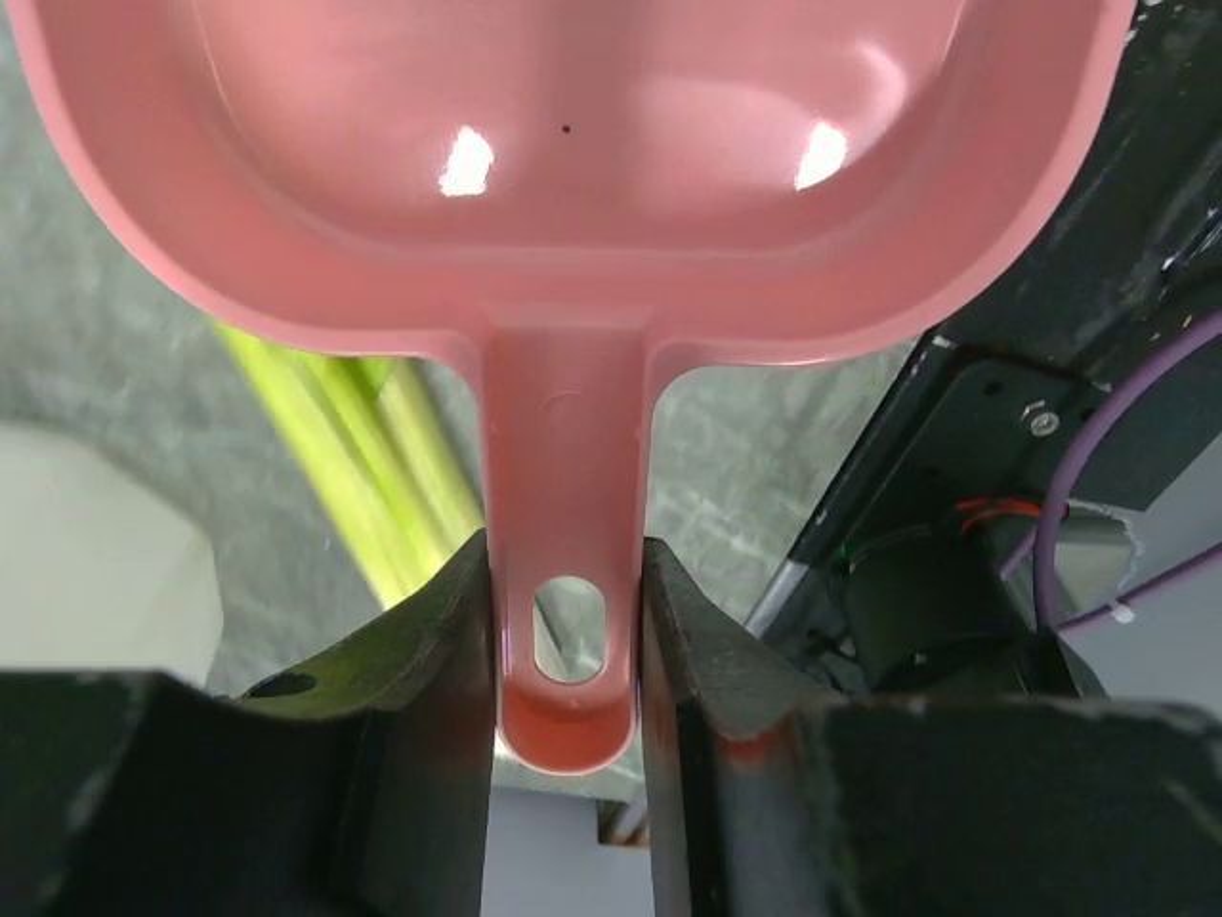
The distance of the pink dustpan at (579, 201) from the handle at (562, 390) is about 3.4 centimetres.
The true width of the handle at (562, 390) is 2.4 centimetres.
